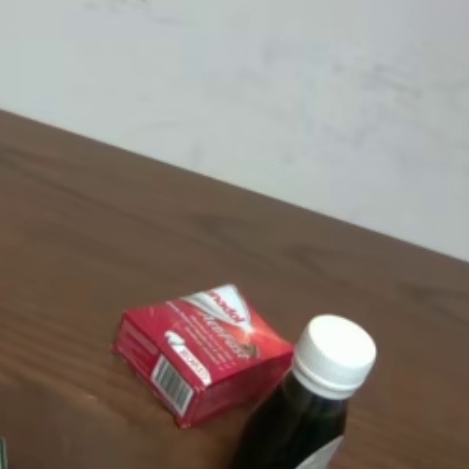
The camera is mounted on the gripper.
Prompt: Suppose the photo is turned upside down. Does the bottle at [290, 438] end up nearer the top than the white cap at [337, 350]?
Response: yes

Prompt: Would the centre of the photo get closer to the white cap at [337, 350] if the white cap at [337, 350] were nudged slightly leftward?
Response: yes

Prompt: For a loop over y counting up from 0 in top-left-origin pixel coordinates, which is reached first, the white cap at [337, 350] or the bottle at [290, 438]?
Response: the white cap

